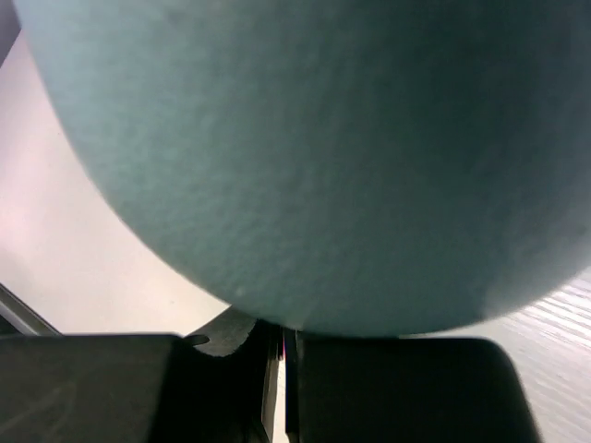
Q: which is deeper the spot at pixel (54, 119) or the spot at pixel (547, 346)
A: the spot at pixel (54, 119)
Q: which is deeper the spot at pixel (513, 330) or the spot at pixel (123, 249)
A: the spot at pixel (123, 249)
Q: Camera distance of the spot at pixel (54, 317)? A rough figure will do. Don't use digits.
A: thirty-three centimetres
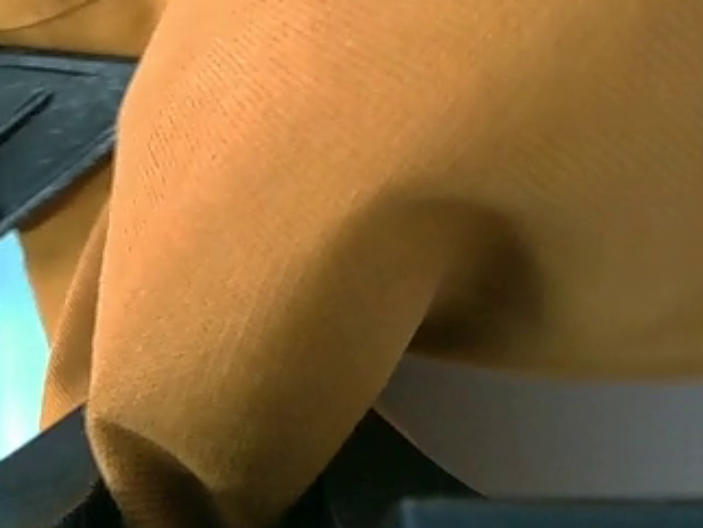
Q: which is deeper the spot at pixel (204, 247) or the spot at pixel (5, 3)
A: the spot at pixel (5, 3)
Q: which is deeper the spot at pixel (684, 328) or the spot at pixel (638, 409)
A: the spot at pixel (638, 409)
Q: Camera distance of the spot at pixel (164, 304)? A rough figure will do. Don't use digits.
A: eight centimetres
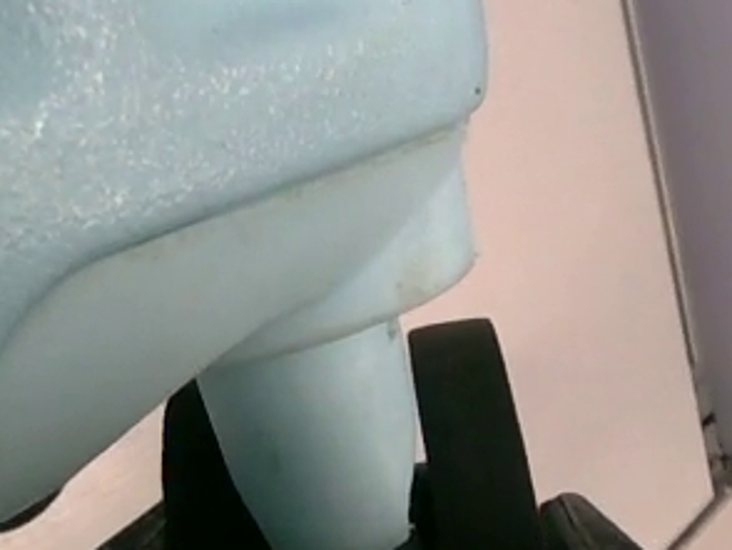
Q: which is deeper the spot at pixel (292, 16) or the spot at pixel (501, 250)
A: the spot at pixel (501, 250)
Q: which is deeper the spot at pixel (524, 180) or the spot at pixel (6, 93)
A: the spot at pixel (524, 180)
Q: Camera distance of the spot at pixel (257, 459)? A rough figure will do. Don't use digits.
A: eleven centimetres
